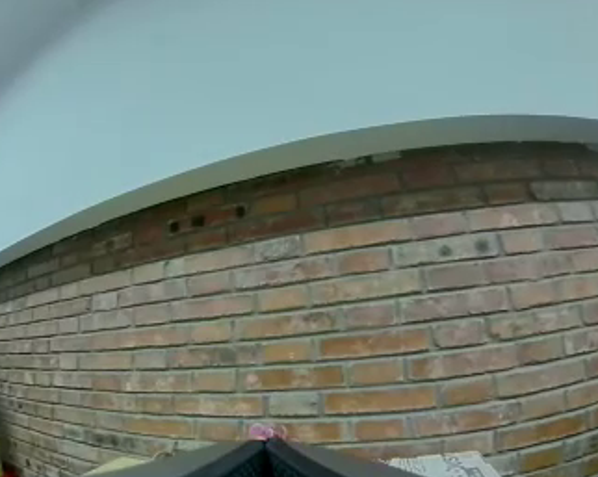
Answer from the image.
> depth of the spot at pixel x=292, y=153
59.4 centimetres
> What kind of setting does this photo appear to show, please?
Indoors, facing a wall
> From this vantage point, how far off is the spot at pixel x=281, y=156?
60.1 centimetres
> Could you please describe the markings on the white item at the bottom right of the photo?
Dark printed or written marks
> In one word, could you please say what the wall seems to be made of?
Brick
